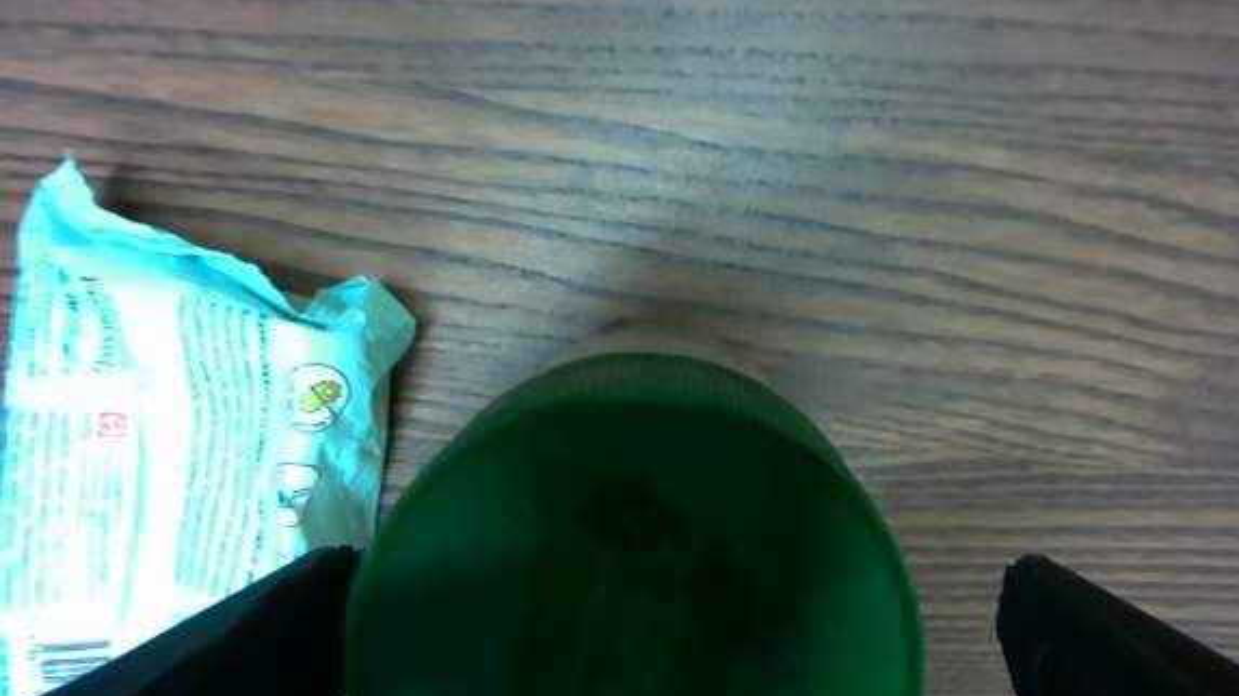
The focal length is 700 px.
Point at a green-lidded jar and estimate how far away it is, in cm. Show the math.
Location: (636, 569)
Endpoints: (383, 528), (885, 528)
Span in the image = 885 − 383 = 502 px
Physical span ≈ 5.7 cm
Distance = focal length × physical span / span in the image = 700 × 5.7 / 502 = 7.9 cm
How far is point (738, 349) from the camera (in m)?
0.159
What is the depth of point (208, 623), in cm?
7.1
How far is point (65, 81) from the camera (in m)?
0.150
